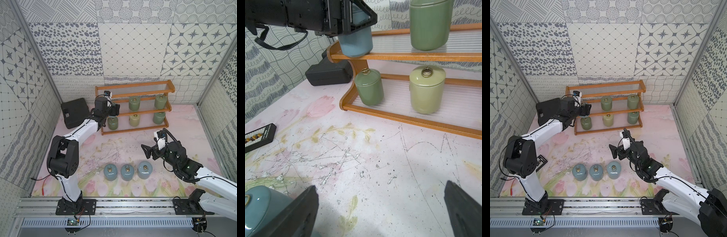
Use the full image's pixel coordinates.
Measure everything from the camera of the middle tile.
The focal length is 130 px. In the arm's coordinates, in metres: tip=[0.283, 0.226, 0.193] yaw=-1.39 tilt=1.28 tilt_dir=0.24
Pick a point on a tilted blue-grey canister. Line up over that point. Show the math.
Tilted blue-grey canister: at (356, 41)
Where the gripper would land: (400, 232)
Gap right in the image ≈ -0.054 m
Gap up in the image ≈ 0.276 m
Image right, in the arm's axes = (cos(yaw), sin(yaw)) = (cos(-1.39), sin(-1.39)) = (0.180, -0.984)
Image up, in the arm's axes = (-sin(yaw), cos(yaw)) = (0.984, 0.180)
Move = gap right · image right + gap up · image up = -0.054 · (0.180, -0.984) + 0.276 · (0.984, 0.180) = (0.262, 0.103) m
Target = tip + move = (0.283, 0.226) + (0.262, 0.103) = (0.545, 0.329) m
Length of the move = √(0.262² + 0.103²) = 0.282 m
Lined up to begin with (within 0.02 m)? 0.282 ≥ 0.02, so no
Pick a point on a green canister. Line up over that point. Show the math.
Green canister: at (369, 88)
Where the gripper would land: (400, 232)
Gap right in the image ≈ -0.050 m
Gap up in the image ≈ 0.268 m
Image right, in the arm's axes = (cos(yaw), sin(yaw)) = (cos(-1.39), sin(-1.39)) = (0.180, -0.984)
Image up, in the arm's axes = (-sin(yaw), cos(yaw)) = (0.984, 0.180)
Move = gap right · image right + gap up · image up = -0.050 · (0.180, -0.984) + 0.268 · (0.984, 0.180) = (0.255, 0.097) m
Target = tip + move = (0.283, 0.226) + (0.255, 0.097) = (0.538, 0.323) m
Length of the move = √(0.255² + 0.097²) = 0.273 m
Lined up to begin with (within 0.02 m)? 0.273 ≥ 0.02, so no
